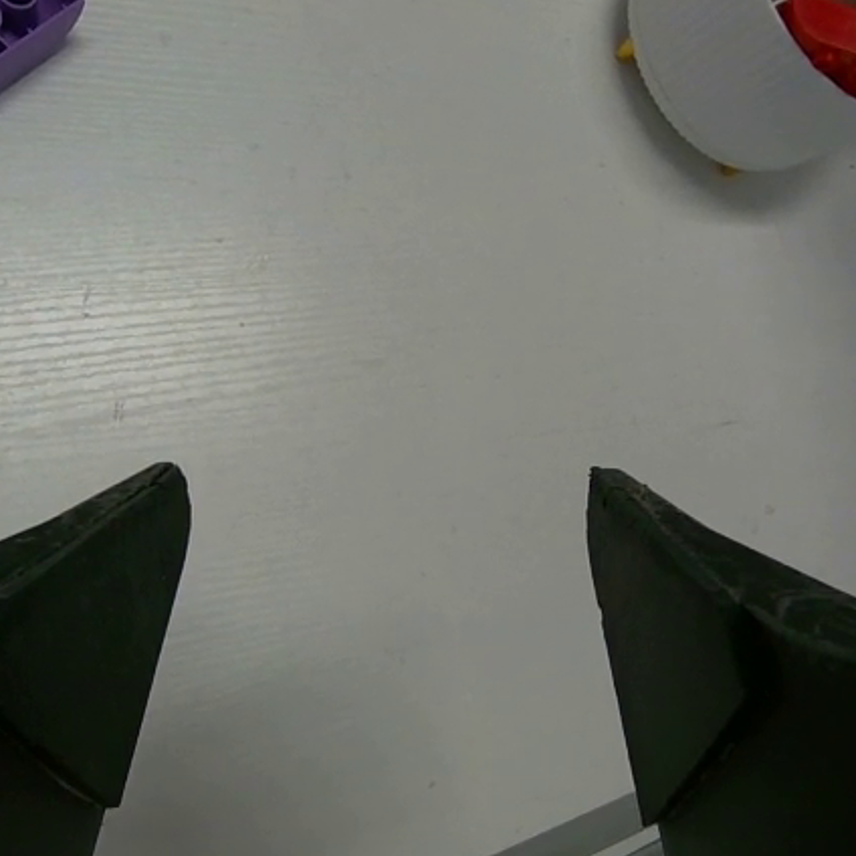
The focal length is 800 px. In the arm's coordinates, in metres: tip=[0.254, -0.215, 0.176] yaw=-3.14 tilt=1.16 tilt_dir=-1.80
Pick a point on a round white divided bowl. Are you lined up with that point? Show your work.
Round white divided bowl: pixel (731, 79)
Going straight down, the gripper lands at: (196, 524)
Gap right in the picture ~ 0.214 m
Gap up in the picture ~ 0.205 m
Picture right, in the arm's axes = (cos(yaw), sin(yaw)) = (cos(-3.14), sin(-3.14)) = (-1.000, -0.002)
Picture up, in the arm's axes = (-sin(yaw), cos(yaw)) = (0.002, -1.000)
Move = gap right * picture right + gap up * picture up = 0.214 * (-1.000, -0.002) + 0.205 * (0.002, -1.000) = (-0.214, -0.205) m
Target = tip + move = (0.254, -0.215) + (-0.214, -0.205) = (0.040, -0.420) m
Distance to move = sqrt((-0.214)**2 + (-0.205)**2) = 0.296 m
Lined up (within 0.02 m)? 0.296 >= 0.02, so no
